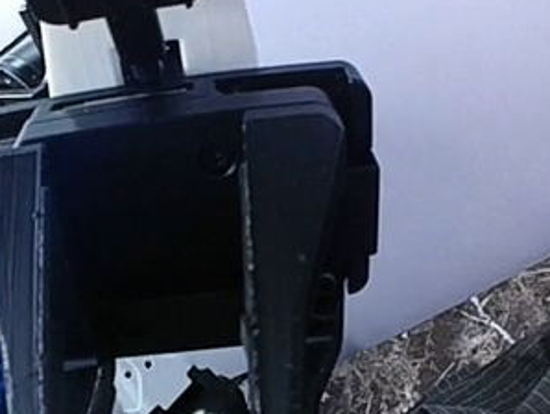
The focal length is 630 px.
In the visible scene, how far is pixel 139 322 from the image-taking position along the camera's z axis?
15.7 cm

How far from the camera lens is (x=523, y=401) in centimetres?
42.4

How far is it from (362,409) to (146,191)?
0.508 m

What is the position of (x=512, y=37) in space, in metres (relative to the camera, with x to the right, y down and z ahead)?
(0.238, -0.172, 0.593)

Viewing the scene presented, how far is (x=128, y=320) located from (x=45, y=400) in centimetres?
5.3

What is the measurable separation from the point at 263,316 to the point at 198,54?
11.8 centimetres

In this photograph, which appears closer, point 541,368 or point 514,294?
point 541,368

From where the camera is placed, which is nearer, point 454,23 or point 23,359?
point 23,359

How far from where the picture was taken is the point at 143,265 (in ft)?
0.496

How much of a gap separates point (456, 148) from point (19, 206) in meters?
0.569

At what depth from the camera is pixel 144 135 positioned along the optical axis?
13.6 centimetres

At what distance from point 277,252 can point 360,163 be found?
0.185 ft

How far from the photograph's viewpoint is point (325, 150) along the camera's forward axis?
12.7 centimetres

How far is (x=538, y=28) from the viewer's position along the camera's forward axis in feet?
1.930

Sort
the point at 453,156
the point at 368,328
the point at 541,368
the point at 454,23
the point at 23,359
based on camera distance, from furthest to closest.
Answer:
the point at 368,328 → the point at 453,156 → the point at 454,23 → the point at 541,368 → the point at 23,359

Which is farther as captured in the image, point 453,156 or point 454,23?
point 453,156

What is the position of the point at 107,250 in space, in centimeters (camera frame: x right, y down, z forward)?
(-4.0, 1.0, 14.7)

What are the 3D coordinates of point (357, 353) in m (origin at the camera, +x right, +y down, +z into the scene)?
(0.099, 0.171, 0.729)

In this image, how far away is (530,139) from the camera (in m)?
0.626

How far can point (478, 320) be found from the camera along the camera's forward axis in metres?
0.614

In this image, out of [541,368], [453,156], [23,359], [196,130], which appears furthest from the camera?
[453,156]

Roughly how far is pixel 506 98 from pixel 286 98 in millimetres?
532

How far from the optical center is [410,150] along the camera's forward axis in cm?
64.0
